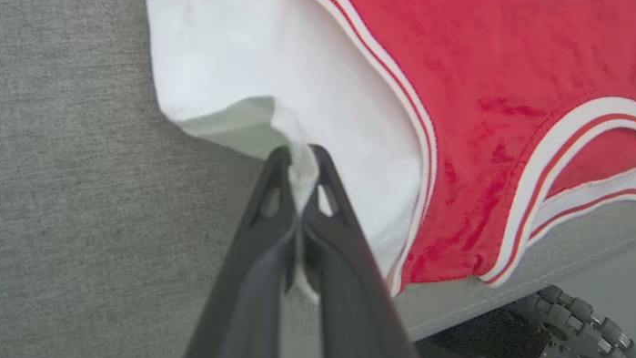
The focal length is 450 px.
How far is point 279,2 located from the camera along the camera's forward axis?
156 mm

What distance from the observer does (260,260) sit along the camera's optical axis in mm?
73

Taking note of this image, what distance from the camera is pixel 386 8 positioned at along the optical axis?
17.9cm

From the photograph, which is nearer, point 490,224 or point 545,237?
point 490,224

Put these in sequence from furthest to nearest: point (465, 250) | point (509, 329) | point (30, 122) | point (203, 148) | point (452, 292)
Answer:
point (509, 329) > point (452, 292) > point (465, 250) > point (203, 148) > point (30, 122)

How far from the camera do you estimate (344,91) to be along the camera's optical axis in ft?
0.535

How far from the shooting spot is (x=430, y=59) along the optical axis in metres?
0.192

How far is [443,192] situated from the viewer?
204 mm

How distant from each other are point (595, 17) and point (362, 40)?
0.166 m

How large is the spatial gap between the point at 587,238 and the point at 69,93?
288 mm

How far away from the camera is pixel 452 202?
20.9 cm

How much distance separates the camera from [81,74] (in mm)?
139

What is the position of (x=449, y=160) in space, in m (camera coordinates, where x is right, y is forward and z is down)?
(0.058, 0.203, -0.009)

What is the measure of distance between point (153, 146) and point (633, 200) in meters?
0.290

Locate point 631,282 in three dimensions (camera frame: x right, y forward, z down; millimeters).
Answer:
(566, 857, 186)

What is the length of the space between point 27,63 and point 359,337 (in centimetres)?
13.3

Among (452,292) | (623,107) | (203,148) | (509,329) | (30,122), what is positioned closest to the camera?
(30,122)

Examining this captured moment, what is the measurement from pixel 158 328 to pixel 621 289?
0.918 metres

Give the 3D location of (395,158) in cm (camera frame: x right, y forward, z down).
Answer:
(2.8, 16.4, -0.8)

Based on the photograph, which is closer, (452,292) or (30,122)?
(30,122)

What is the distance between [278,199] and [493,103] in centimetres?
16.1

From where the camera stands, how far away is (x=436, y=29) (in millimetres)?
193

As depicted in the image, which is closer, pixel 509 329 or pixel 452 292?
pixel 452 292
